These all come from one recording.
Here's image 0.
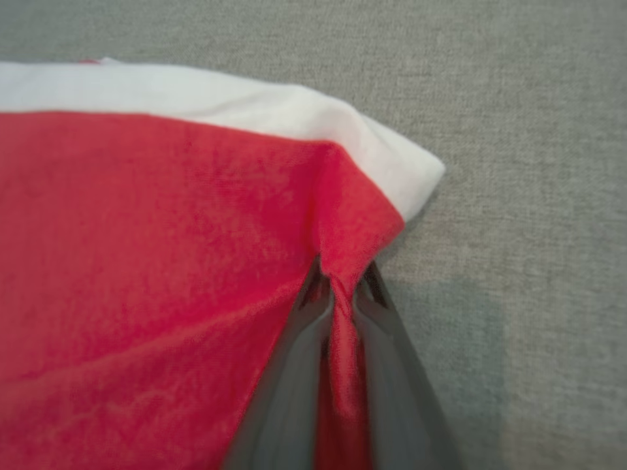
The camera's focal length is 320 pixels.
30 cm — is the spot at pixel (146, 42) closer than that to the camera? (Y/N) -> Y
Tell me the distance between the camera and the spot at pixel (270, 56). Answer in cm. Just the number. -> 12.7
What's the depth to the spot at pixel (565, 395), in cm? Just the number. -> 7.6
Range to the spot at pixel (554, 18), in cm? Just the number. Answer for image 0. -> 10.6
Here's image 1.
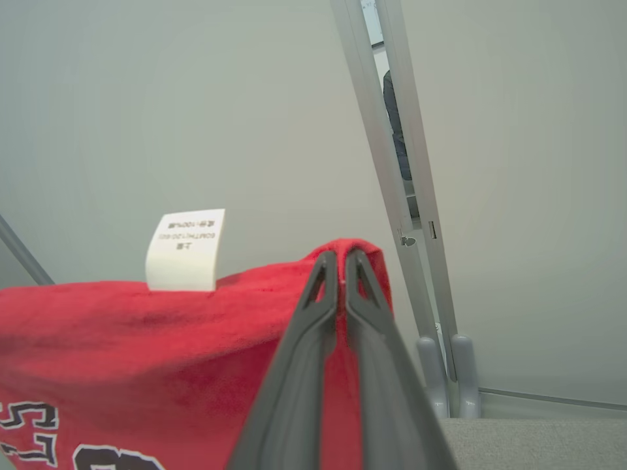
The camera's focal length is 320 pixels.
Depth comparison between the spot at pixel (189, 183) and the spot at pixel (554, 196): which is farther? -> spot at pixel (189, 183)
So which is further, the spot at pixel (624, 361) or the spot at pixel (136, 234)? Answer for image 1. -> spot at pixel (136, 234)
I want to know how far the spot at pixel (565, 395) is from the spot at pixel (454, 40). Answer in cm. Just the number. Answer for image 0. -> 11.6
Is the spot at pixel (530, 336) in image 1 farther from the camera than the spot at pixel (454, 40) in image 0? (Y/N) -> Y
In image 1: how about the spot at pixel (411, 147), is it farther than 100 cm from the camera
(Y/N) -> N
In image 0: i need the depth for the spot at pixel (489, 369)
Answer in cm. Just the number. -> 8.1
